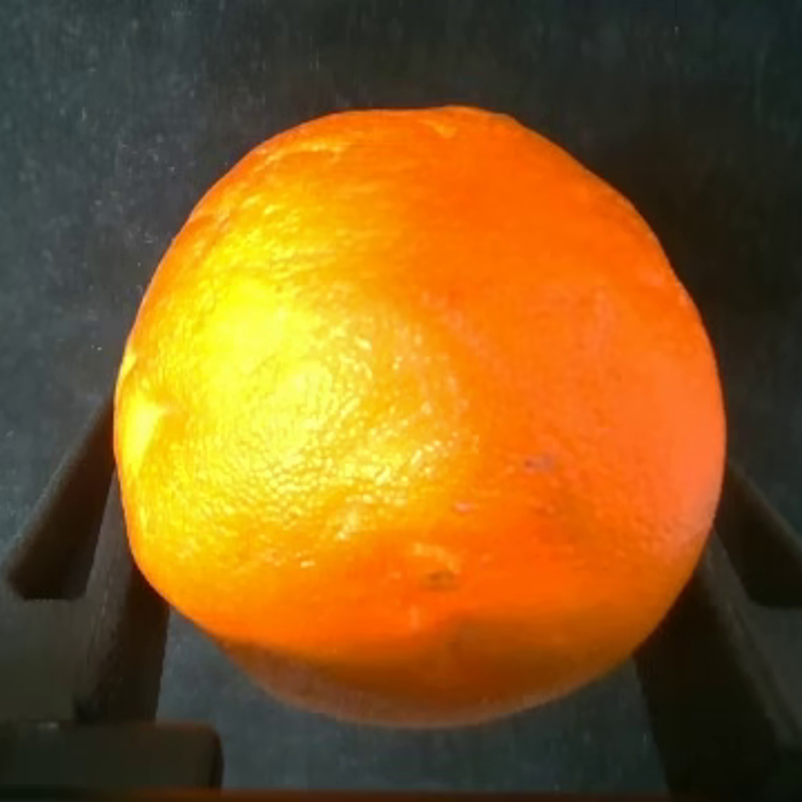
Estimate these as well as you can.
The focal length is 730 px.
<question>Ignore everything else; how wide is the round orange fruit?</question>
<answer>Around 62 mm</answer>
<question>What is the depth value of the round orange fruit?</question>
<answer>Around 62 mm</answer>
